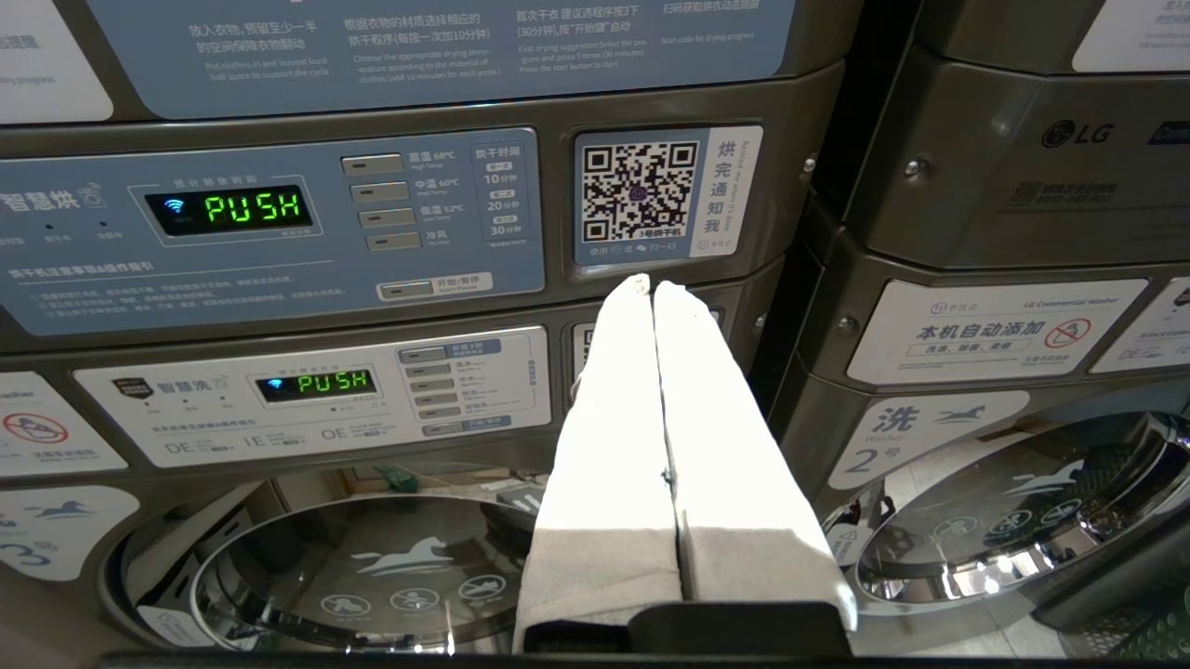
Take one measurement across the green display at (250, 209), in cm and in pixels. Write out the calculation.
Physical size ≈ 7.2 cm
Endpoints: (155, 216), (306, 205)
Size in the image = √((306 − 155)² + (216 − 205)²) = 151 px
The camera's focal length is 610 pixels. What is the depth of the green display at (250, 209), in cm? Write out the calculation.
Depth = focal length × physical size ÷ size in the image = 610 × 7.2 ÷ 151 = 29.1 cm
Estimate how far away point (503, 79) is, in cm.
27.4
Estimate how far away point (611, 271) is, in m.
0.373
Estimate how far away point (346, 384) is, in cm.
40.4
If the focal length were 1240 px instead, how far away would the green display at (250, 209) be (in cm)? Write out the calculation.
Depth = focal length × physical size ÷ size in the image = 1240 × 7.2 ÷ 151 = 59.1 cm
